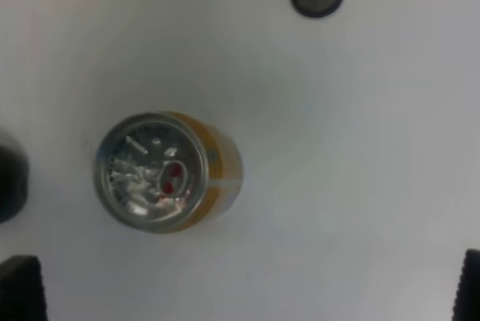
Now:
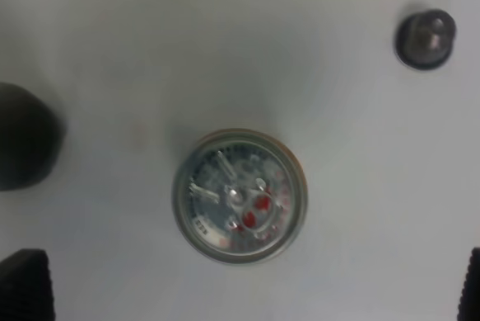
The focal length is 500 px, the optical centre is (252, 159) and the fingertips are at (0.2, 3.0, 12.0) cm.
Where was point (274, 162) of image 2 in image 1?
[175, 132]
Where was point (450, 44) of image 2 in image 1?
out of view
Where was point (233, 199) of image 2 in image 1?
[150, 173]
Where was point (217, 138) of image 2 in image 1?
[123, 125]
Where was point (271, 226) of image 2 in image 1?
[187, 188]
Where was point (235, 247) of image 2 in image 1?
[160, 215]
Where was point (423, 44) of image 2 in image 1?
out of view
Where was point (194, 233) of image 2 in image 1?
[123, 213]
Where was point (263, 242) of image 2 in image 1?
[184, 204]
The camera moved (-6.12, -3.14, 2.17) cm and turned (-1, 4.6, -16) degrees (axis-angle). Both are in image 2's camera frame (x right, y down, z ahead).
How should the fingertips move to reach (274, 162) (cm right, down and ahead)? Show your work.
In image 1: (175, 132)
Lens distortion: small
With the camera's turn undone = (175, 132) rotated by (1, -4.6, 16) degrees = (146, 97)
Shift in x = 146 - 274 = -128 px
Pixels from centre = 146 - 252 = -106 px
Depth = (focal length * move right - pixels from centre * move ahead) / shift = (500 * (-6.12) - (-106) * 2.17) / (-128) = (-3060 - (-230.02)) / (-128) = -2829.98 / (-128) = 22.1 cm
Right of the camera = (x - centre x) * depth / focal length = (274 - 252) * 22.1 / 500 = 1.0 cm
Down from the camera = (y - centre y) * depth / focal length = (162 - 159) * 22.1 / 500 = 0.1 cm
From the fingertips = (right, down, depth) - fingertips = (1.0, 0.1, 22.1) - (0.2, 3.0, 12.0) = (0.8, -2.9, 10.1) cm
Would the fingertips close on that exact spot? no
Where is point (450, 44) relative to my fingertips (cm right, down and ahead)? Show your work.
In image 1: out of view, so can't triangulate
Estimated depth ~ 29.9 cm
Right of the camera ~ 11.7 cm
Down from the camera ~ -6.7 cm
From the fingertips = (right, down, depth) - fingertips = (11.7, -6.7, 29.9) - (0.2, 3.0, 12.0) = (11.5, -9.7, 17.9) cm
Would the fingertips close on that exact spot? no
